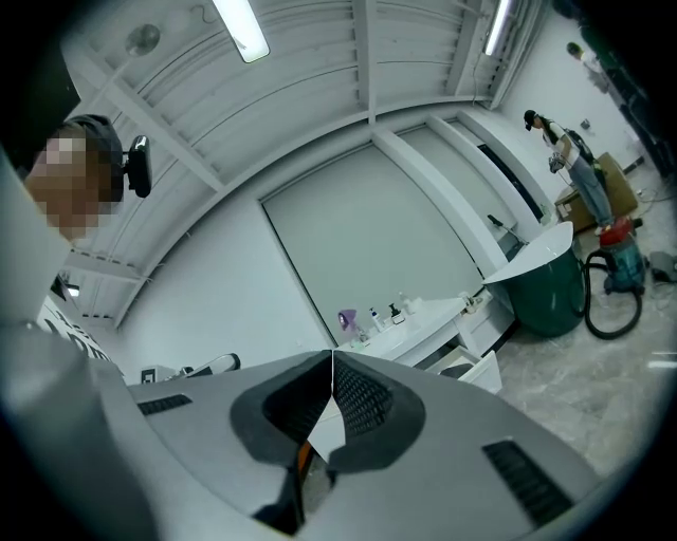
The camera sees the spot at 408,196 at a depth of 1.4 metres.
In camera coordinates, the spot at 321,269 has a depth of 1.4 metres.
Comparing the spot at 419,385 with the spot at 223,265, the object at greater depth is the spot at 223,265.
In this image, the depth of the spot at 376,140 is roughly 1.5 metres.
